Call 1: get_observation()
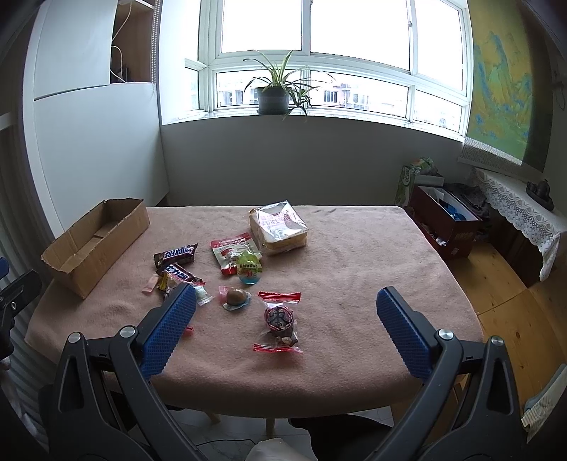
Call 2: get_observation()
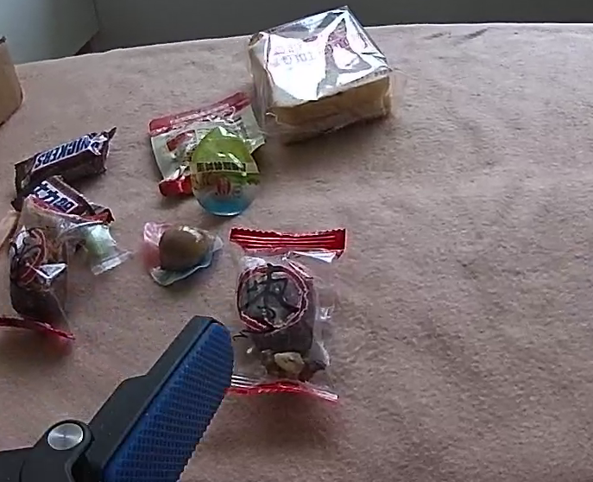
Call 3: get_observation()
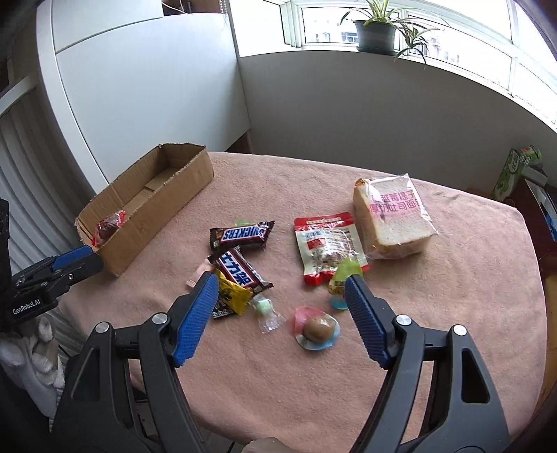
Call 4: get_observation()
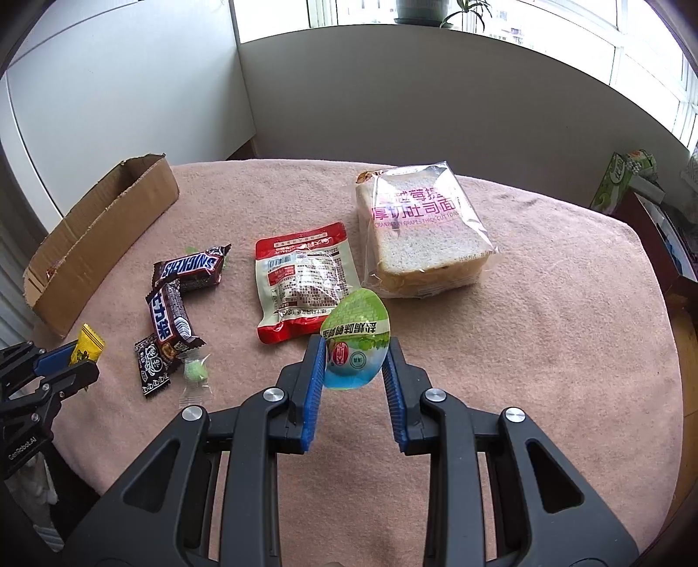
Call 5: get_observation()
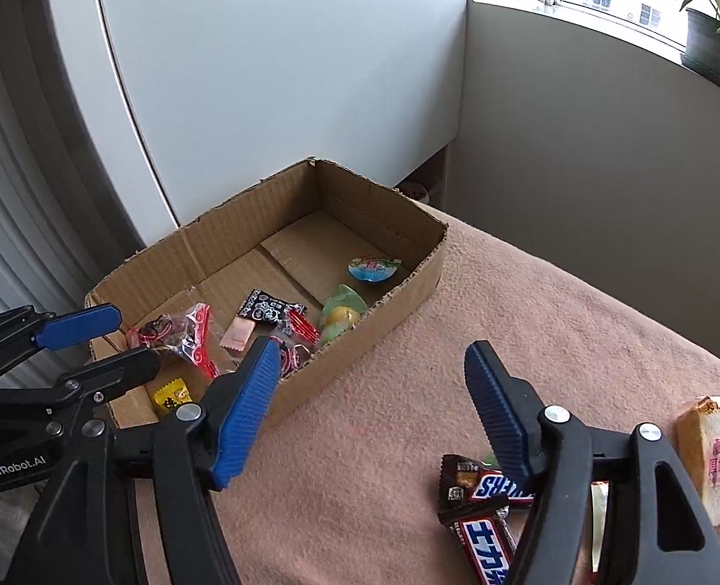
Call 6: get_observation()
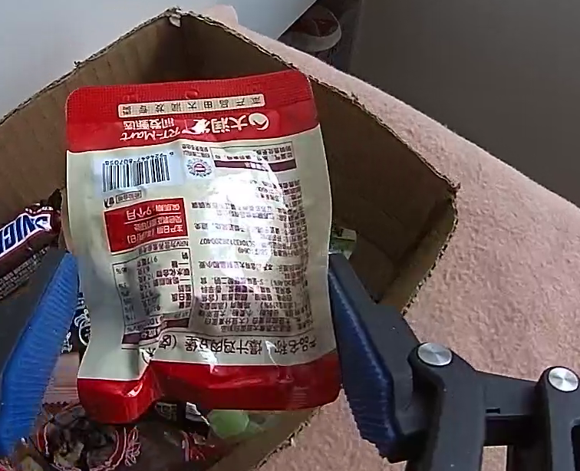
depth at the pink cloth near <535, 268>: 23 cm
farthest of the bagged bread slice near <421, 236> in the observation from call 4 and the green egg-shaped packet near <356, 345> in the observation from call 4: the bagged bread slice
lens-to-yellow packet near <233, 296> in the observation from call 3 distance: 20 cm
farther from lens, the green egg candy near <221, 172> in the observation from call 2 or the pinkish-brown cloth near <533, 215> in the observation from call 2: the green egg candy
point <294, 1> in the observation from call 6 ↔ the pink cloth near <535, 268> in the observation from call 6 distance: 38 cm
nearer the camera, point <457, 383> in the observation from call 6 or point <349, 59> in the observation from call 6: point <457, 383> in the observation from call 6
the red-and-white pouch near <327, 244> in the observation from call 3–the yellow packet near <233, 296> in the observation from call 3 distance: 12 cm
